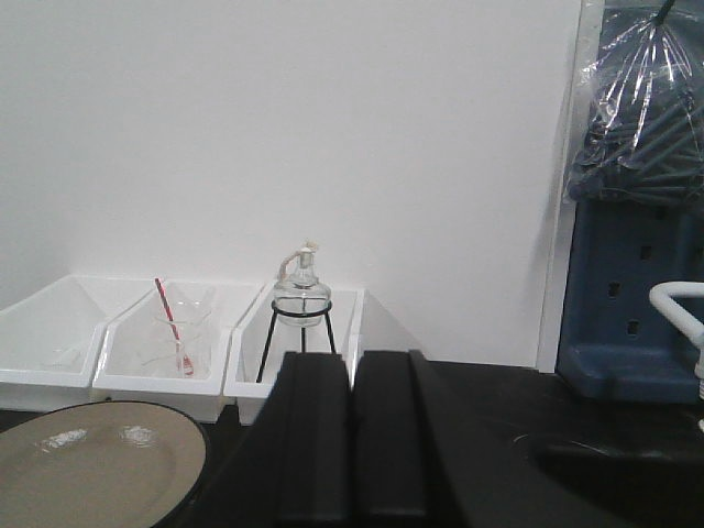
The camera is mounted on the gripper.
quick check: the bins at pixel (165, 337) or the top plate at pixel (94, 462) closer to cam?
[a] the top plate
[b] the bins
[a]
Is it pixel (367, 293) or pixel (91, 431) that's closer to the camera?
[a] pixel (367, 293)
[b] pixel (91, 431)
[b]
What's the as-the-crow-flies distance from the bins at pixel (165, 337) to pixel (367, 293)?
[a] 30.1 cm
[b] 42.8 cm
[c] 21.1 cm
[a]
